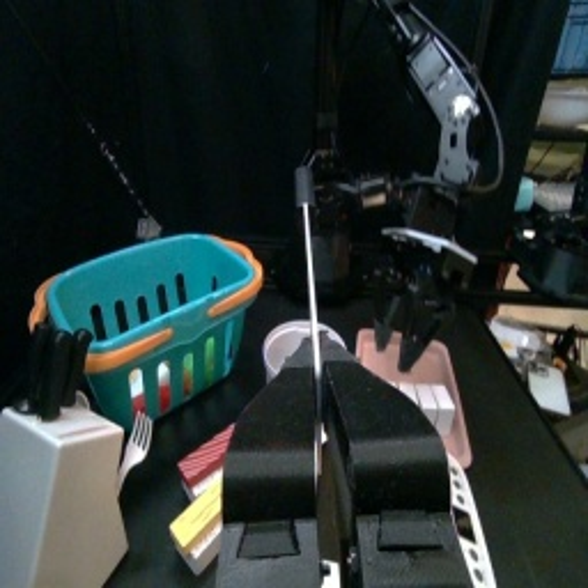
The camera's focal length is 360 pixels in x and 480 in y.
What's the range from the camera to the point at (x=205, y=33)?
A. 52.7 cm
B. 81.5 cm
B. 81.5 cm
